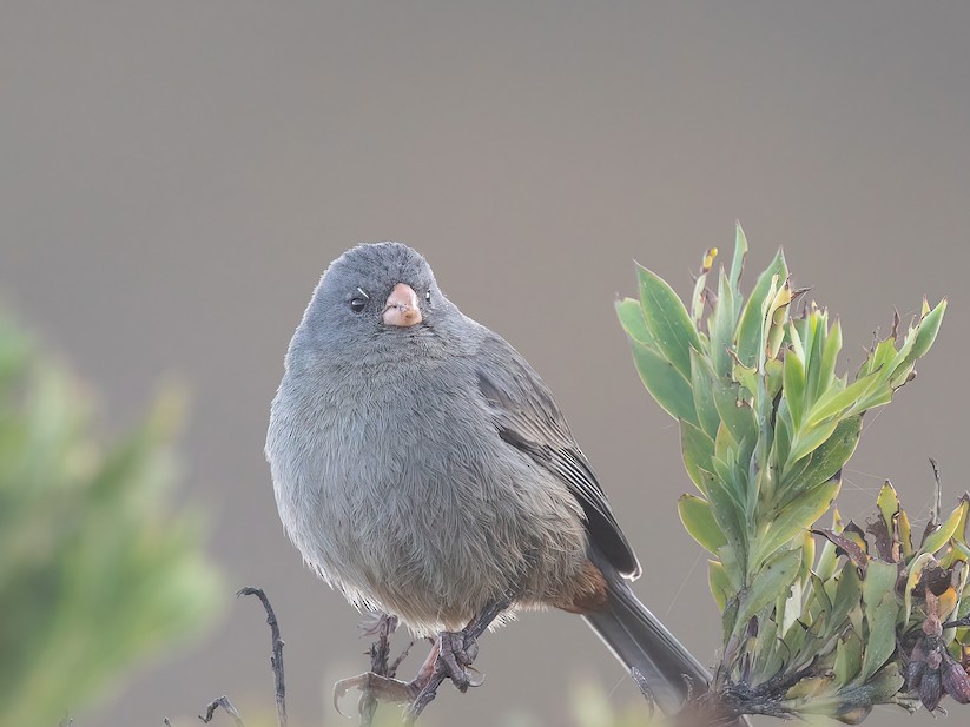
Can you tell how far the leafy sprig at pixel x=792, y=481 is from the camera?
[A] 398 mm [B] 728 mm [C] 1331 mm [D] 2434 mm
[A] 398 mm
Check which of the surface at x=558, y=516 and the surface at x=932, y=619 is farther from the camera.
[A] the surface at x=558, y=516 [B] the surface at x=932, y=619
[A] the surface at x=558, y=516
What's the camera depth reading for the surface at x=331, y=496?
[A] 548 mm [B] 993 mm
[A] 548 mm
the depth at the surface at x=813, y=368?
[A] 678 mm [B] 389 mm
[B] 389 mm
